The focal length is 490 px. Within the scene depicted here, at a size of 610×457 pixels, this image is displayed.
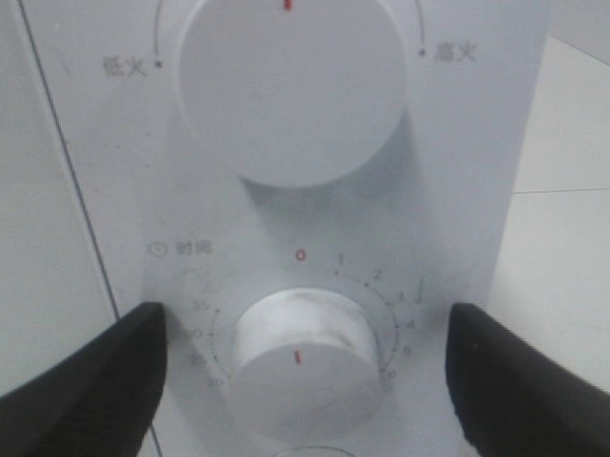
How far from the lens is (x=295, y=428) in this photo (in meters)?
0.124

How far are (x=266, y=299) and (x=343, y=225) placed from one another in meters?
0.028

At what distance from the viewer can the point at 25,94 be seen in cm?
9.3

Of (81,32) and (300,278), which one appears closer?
(81,32)

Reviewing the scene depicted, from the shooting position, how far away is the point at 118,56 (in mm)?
89

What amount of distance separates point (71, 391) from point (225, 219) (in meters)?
0.045

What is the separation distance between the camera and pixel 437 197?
0.108 m

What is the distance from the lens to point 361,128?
8.0cm

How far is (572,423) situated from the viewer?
73 millimetres

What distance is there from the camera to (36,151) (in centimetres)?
10.0

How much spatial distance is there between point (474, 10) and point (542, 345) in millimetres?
237

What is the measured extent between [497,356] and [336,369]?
35 millimetres

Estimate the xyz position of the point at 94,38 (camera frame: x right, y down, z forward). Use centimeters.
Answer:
(-3.8, -3.4, 8.8)

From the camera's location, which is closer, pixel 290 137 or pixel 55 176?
pixel 290 137

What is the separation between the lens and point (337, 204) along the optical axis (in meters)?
0.108

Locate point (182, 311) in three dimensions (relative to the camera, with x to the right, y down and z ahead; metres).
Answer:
(-0.030, 0.021, 0.124)

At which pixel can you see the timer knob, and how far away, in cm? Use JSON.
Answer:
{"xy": [306, 358], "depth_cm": 11.1}

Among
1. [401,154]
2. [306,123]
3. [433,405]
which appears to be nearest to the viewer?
[306,123]
